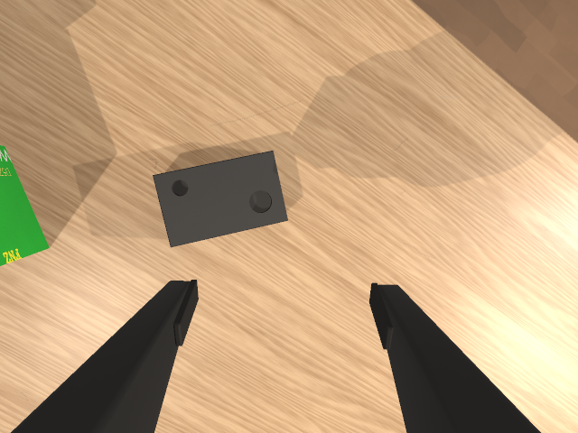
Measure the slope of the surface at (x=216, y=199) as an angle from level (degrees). 0°.
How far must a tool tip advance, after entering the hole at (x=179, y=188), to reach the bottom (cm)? 1 centimetre.
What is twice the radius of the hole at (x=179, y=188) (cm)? 1 centimetre.
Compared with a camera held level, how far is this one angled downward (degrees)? 80°.
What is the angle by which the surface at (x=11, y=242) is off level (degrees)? 90°.
